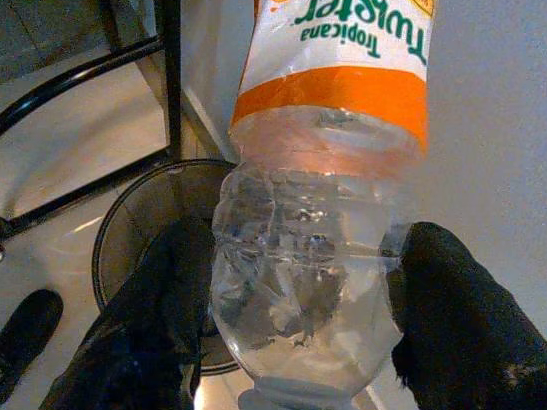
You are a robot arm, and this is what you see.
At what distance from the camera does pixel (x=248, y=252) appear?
8.4 cm

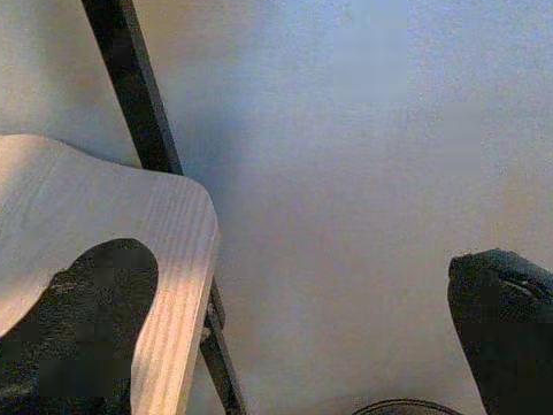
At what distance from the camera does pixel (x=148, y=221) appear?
26.1 cm

